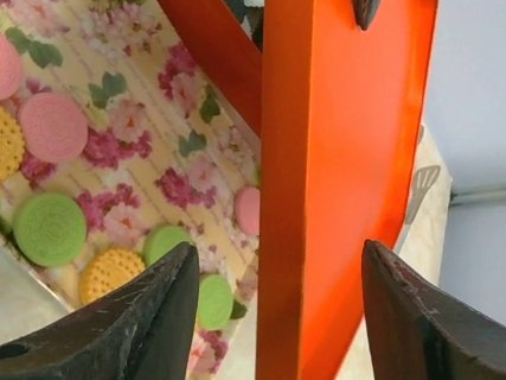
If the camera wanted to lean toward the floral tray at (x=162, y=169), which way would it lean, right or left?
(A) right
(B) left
B
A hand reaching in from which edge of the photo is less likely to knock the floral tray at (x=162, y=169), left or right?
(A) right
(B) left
A
